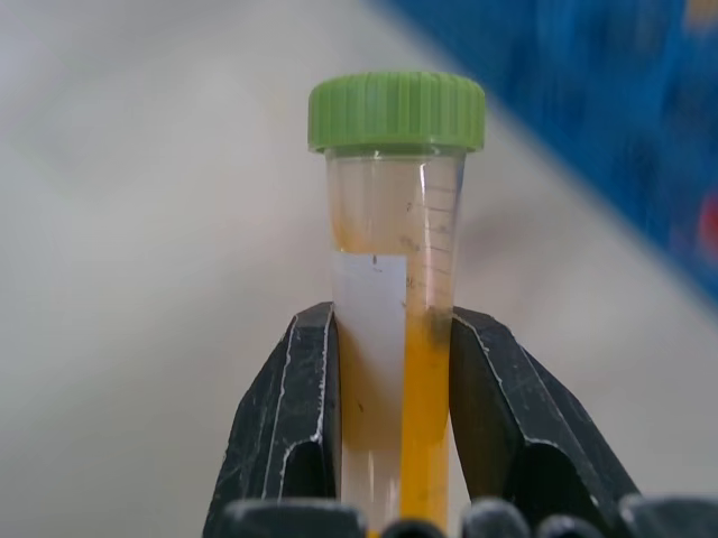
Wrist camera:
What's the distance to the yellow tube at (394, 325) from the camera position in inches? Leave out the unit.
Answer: 3.1
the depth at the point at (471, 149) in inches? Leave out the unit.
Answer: 3.2
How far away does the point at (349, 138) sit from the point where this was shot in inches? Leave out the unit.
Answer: 3.0
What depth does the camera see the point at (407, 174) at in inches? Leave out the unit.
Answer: 3.0
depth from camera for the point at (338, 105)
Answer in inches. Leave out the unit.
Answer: 3.0
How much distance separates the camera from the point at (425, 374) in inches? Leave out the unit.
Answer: 3.2
